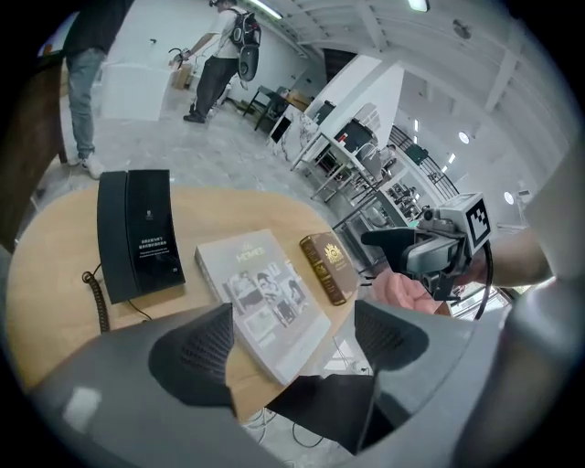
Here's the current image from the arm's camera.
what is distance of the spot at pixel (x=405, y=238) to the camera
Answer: It's 19.7 cm away.
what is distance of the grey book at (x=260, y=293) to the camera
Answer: It's 22.7 cm away.
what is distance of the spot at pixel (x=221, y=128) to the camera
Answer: It's 155.5 cm away.
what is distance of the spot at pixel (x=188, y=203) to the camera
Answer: It's 26.9 cm away.
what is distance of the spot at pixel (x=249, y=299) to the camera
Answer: It's 21.0 cm away.
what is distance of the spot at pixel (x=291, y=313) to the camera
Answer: It's 23.7 cm away.
